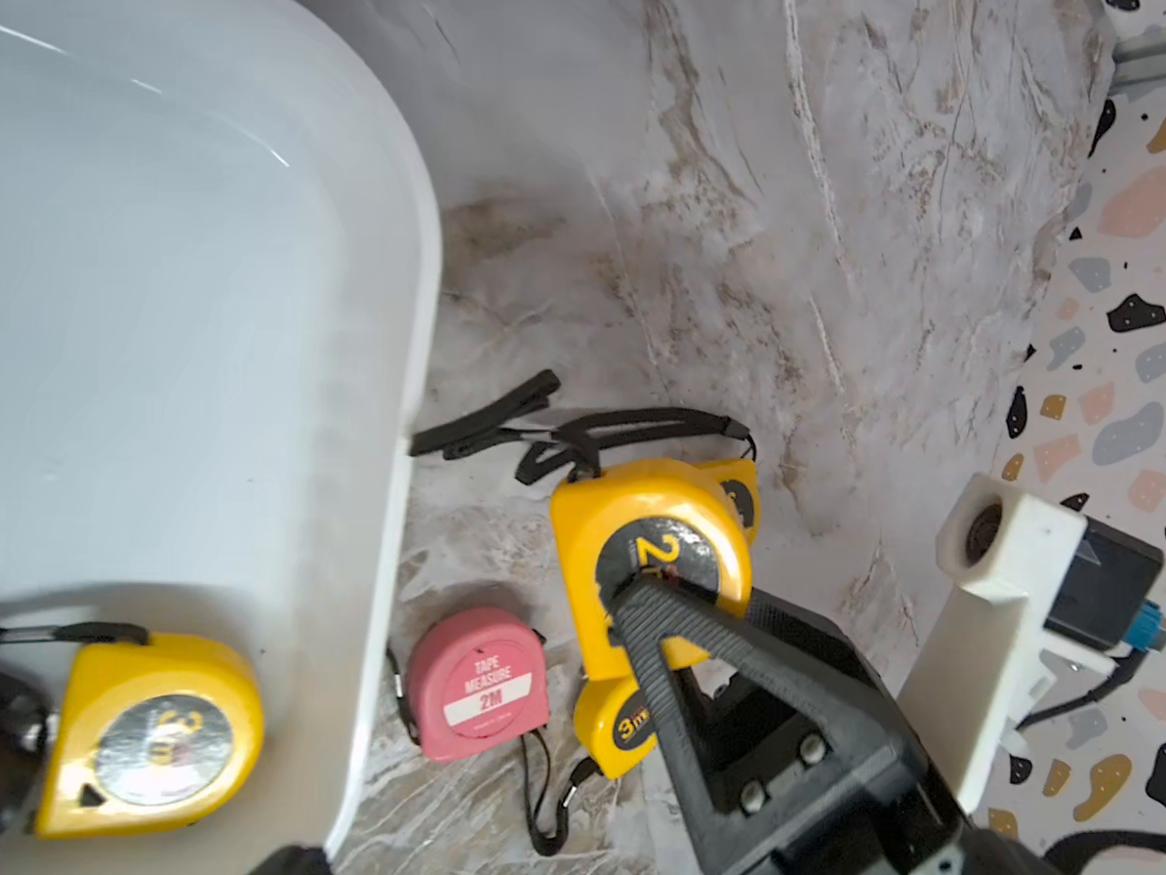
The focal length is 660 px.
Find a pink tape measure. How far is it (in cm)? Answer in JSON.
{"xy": [475, 695], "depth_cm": 28.1}
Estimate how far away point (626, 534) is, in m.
0.18
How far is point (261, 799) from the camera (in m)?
0.22
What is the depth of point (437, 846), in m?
0.31
